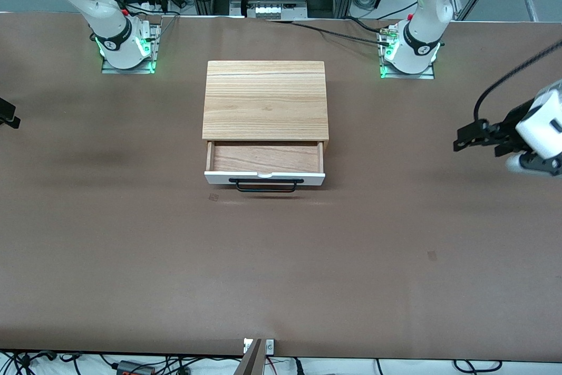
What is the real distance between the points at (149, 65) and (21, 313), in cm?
91.2
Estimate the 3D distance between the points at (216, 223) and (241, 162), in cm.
21.6
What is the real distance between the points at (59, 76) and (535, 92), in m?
1.722
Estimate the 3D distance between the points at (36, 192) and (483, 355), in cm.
143.7
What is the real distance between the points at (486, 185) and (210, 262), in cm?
92.5
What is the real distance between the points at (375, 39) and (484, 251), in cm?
84.1
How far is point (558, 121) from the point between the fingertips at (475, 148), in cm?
21.4
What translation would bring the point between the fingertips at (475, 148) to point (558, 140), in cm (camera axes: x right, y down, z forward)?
-1.7, 1.4, -21.3
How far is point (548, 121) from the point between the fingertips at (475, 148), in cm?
21.4
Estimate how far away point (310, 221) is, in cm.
108.5
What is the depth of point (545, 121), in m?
0.478
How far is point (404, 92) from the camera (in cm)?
123.4
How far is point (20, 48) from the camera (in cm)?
129.8
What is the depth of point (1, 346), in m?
0.966
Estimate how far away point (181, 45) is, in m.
1.308
